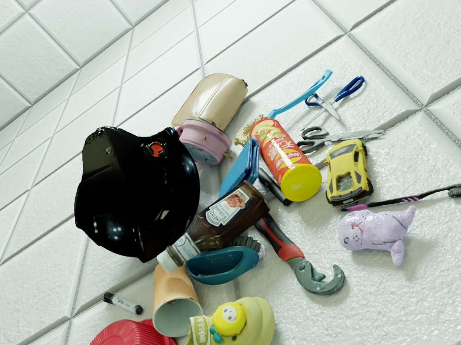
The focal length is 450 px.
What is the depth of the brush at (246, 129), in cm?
95.7
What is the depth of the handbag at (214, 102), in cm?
111.9
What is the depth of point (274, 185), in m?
0.824
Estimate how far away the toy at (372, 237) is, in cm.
61.8
